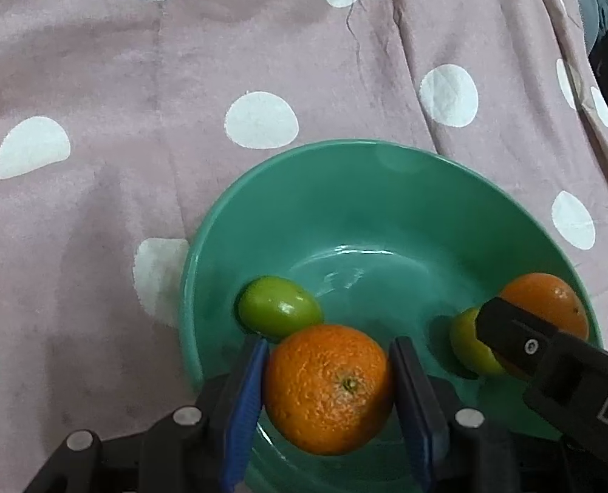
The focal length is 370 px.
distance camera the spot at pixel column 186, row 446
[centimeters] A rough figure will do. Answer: 7 centimeters
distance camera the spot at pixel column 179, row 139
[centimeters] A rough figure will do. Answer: 29 centimeters
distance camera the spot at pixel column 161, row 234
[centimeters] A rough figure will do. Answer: 20 centimeters
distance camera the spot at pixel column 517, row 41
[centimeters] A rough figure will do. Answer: 32 centimeters
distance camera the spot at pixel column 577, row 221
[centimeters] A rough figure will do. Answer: 32 centimeters
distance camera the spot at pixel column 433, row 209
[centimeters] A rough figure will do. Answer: 23 centimeters
